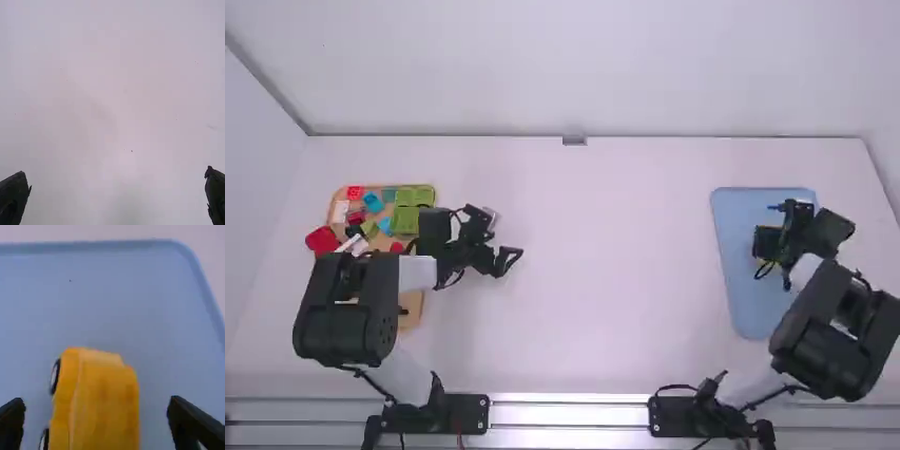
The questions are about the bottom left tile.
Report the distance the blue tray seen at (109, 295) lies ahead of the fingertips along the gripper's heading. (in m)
0.134 metres.

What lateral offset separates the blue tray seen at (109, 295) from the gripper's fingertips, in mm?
Right by 13 millimetres.

